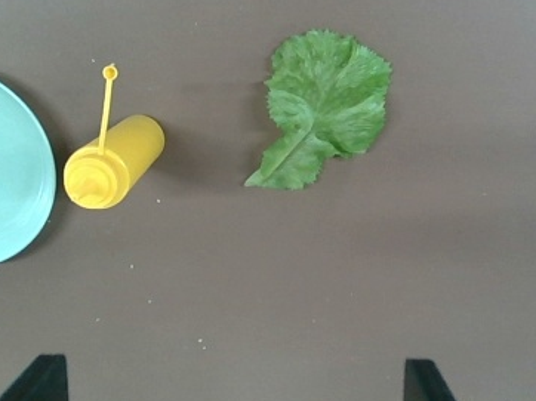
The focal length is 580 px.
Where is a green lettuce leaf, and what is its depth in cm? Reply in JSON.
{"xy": [329, 83], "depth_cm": 52.7}
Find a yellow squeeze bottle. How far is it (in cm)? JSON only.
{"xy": [108, 164], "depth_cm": 40.3}
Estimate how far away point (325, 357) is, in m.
0.606
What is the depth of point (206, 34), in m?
0.525
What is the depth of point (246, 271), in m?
0.582
